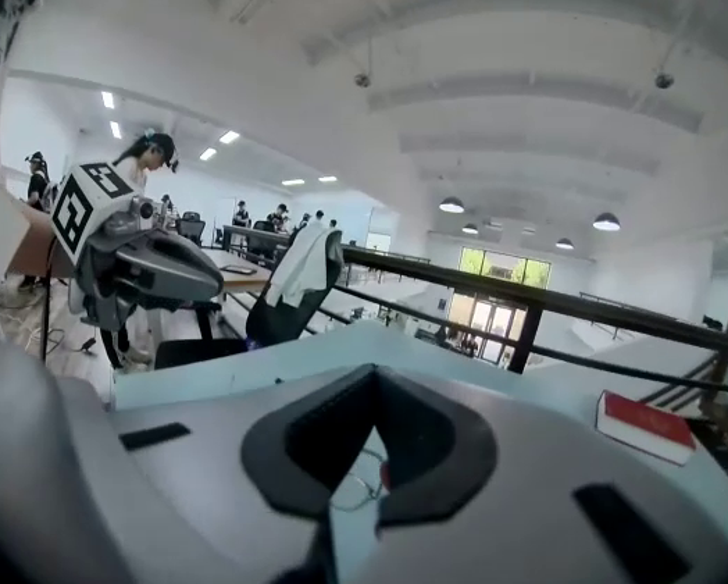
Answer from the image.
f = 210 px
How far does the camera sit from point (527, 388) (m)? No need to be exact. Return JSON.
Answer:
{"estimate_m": 0.49}
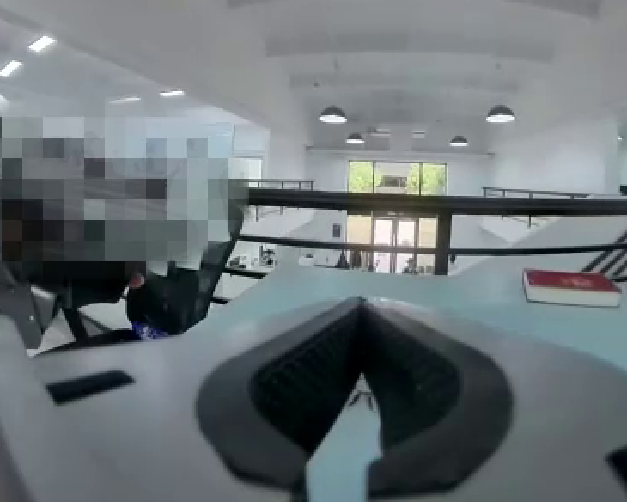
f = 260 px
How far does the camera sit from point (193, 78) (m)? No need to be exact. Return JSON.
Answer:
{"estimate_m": 3.47}
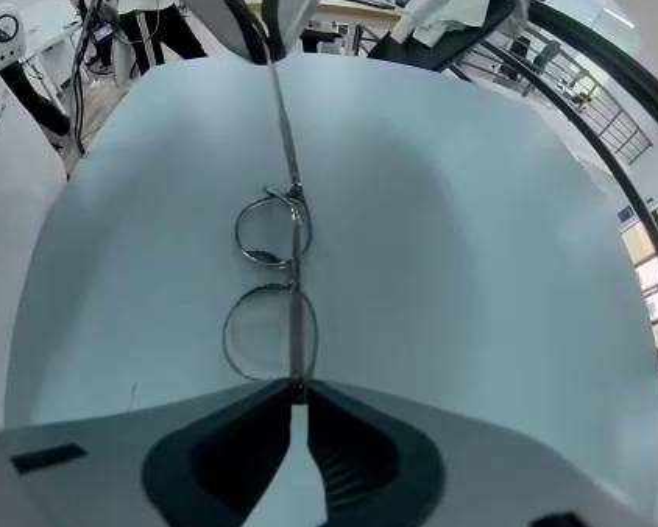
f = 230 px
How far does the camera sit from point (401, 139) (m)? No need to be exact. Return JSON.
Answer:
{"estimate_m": 0.25}
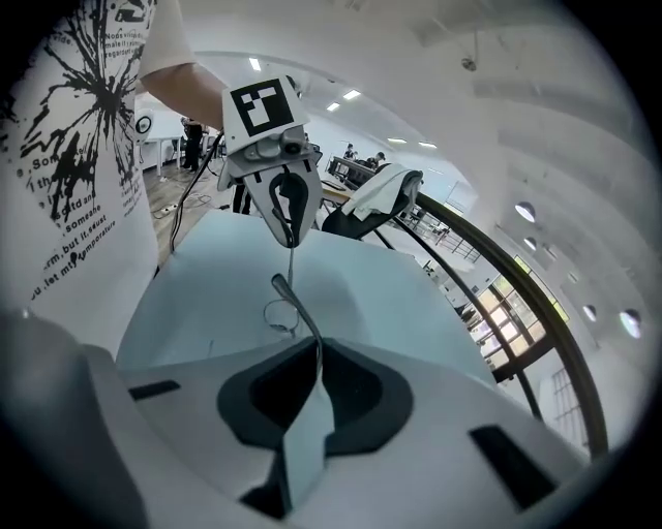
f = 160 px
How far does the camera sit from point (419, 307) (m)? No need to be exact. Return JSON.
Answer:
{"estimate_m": 0.40}
